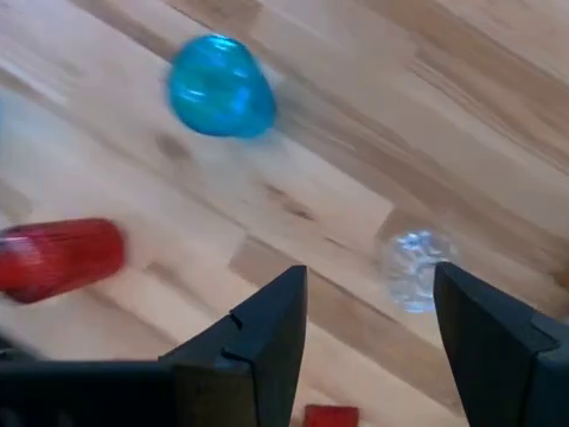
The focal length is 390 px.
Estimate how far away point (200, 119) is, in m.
0.27
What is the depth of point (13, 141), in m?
0.37
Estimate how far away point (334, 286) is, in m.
0.35
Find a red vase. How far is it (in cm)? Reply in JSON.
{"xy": [45, 259], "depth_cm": 27.8}
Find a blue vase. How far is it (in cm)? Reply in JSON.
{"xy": [218, 89], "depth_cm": 25.6}
